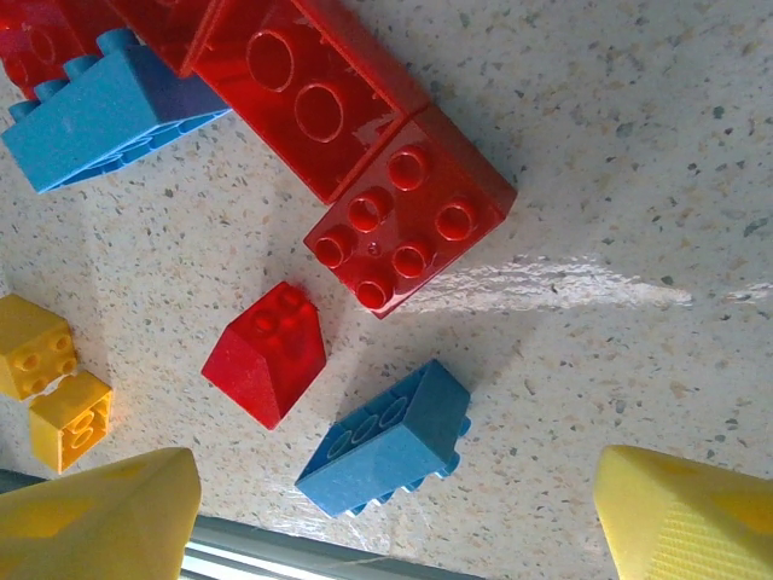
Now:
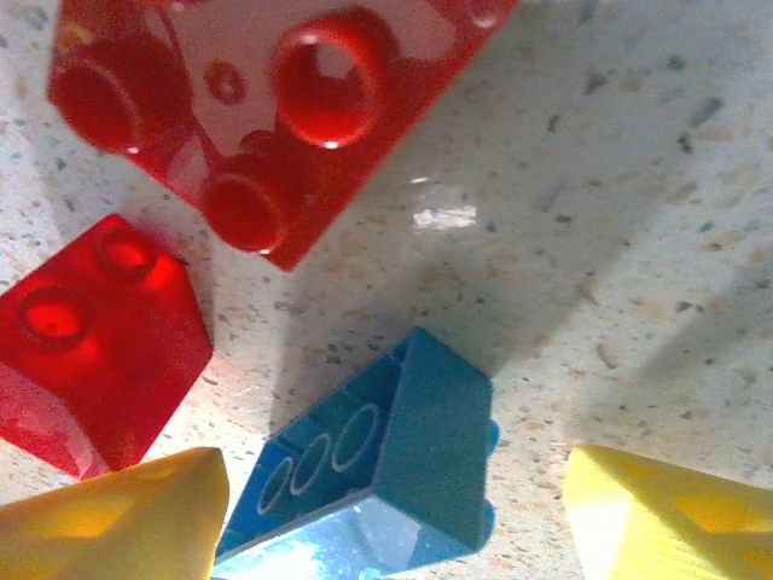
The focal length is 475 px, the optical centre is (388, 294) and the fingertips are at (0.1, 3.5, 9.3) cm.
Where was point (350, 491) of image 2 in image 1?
[389, 427]
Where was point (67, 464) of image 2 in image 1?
[257, 406]
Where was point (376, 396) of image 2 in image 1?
[406, 393]
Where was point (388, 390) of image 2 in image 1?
[413, 389]
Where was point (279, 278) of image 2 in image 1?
[365, 324]
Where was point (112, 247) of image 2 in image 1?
[285, 295]
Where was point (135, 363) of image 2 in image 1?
[290, 354]
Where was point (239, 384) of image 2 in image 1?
[325, 384]
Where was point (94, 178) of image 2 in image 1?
[284, 261]
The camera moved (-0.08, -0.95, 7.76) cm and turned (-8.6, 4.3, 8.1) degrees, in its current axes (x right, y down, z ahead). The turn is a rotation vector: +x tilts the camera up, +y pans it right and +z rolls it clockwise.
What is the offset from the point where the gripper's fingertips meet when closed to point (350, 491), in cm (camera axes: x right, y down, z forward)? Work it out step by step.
In image 1: (389, 427)
Lens distortion: small
Without the rotation = (389, 427) rotated by (8.6, -4.3, -8.1) degrees = (367, 354)
Parallax in y = 354 − 491 = -137 px
Pixels from centre = 354 − 294 = 60 px
Depth = (focal length × move down − pixels from centre × move ahead) ÷ parallax = (475 × (-0.95) − 60 × 7.76) ÷ (-137) = (-451.25 − 465.6) ÷ (-137) = -916.85 ÷ (-137) = 6.7 cm
Right of the camera = (x − centre x) × depth ÷ focal length = (350 − 388) × 6.7 ÷ 475 = -0.5 cm
Down from the camera = (y − centre y) × depth ÷ focal length = (491 − 294) × 6.7 ÷ 475 = 2.8 cm
From the fingertips = (right, down, depth) − fingertips = (-0.5, 2.8, 6.7) − (0.1, 3.5, 9.3) = (-0.6, -0.7, -2.6) cm
Would closing now pinch that exact spot? maybe
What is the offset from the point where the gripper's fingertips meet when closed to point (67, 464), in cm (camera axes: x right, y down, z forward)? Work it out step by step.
In image 1: (257, 406)
Lens distortion: small
Without the rotation = (257, 406) rotated by (8.6, -4.3, -8.1) degrees = (234, 354)
Parallax in x = 234 − 67 = 167 px
Pixels from centre = 234 − 388 = -154 px
Depth = (focal length × move right − pixels from centre × move ahead) ÷ parallax = (475 × (-0.08) − (-154) × 7.76) ÷ 167 = (-38 − (-1195.04)) ÷ 167 = 1157.04 ÷ 167 = 6.9 cm
Right of the camera = (x − centre x) × depth ÷ focal length = (67 − 388) × 6.9 ÷ 475 = -4.7 cm
Down from the camera = (y − centre y) × depth ÷ focal length = (464 − 294) × 6.9 ÷ 475 = 2.5 cm
From the fingertips = (right, down, depth) − fingertips = (-4.7, 2.5, 6.9) − (0.1, 3.5, 9.3) = (-4.8, -1.0, -2.4) cm
Would closing now pinch that exact spot? no
